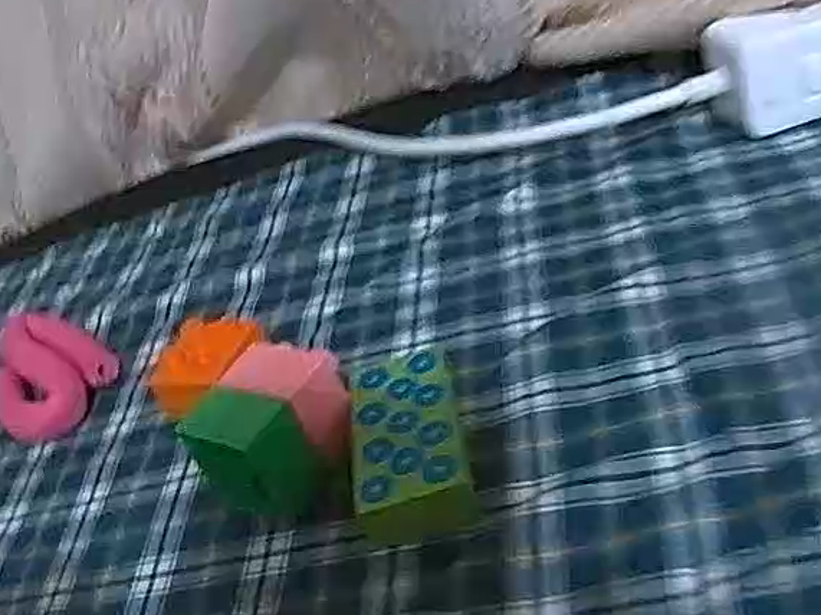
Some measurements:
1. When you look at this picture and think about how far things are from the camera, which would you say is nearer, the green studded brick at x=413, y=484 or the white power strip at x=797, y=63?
the green studded brick
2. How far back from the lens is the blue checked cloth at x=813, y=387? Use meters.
0.230 meters
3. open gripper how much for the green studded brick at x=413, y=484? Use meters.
0.030 meters
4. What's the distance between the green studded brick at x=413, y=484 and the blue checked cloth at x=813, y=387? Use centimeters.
10.8 centimeters
